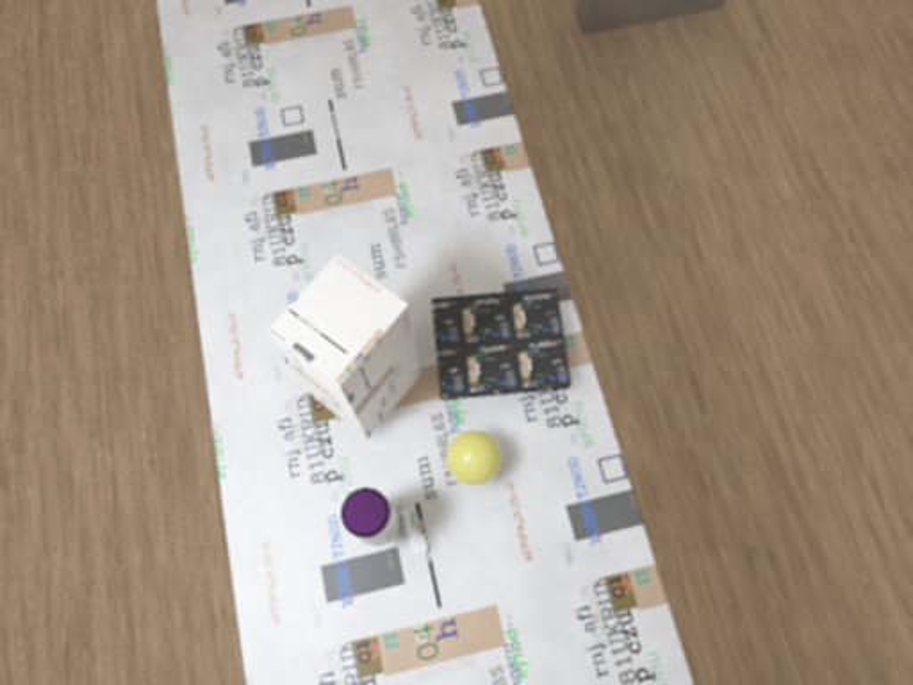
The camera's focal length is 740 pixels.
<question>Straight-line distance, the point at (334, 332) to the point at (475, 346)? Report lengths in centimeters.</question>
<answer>27.6</answer>
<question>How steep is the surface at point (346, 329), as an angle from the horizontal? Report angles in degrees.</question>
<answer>0</answer>
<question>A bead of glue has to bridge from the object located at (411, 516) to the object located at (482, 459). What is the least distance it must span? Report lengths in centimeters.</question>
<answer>5.9</answer>
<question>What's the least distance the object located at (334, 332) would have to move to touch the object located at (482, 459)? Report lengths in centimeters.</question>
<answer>9.1</answer>
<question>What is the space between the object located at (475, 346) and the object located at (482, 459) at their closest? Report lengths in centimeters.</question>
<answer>5.2</answer>
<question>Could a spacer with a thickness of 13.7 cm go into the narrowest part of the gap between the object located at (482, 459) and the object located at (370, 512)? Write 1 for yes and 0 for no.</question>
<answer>0</answer>
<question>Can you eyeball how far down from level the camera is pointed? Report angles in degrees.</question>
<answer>71</answer>
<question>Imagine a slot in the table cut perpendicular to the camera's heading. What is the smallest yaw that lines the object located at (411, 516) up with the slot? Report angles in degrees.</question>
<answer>72</answer>
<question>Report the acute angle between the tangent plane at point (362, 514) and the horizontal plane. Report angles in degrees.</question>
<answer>0</answer>
